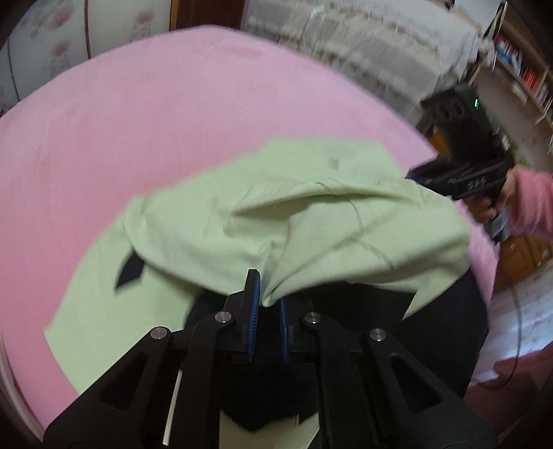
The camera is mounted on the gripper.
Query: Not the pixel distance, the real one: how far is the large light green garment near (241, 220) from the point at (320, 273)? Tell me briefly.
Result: I'd say 3.3in.
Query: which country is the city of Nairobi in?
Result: Kenya
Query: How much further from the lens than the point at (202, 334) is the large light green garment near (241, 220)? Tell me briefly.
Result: The gap is 3.9in.
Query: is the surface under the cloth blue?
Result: No, it's pink.
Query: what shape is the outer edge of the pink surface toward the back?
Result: It's a smooth, rounded curve.
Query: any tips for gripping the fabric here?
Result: pinch a raised fold, lift slowly
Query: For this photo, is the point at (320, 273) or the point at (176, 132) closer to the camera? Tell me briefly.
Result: The point at (320, 273) sits closer.
